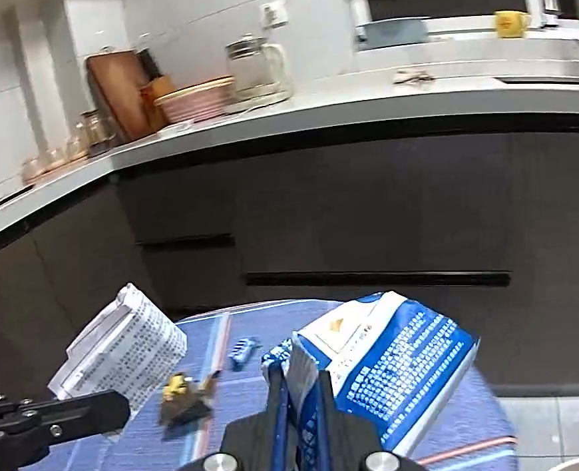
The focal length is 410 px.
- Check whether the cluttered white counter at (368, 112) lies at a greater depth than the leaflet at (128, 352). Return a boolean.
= True
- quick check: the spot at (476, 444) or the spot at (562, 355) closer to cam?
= spot at (476, 444)
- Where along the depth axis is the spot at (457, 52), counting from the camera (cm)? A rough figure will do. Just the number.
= 116
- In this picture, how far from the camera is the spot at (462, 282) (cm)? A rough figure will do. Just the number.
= 87
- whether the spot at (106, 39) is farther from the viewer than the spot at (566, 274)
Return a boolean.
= True
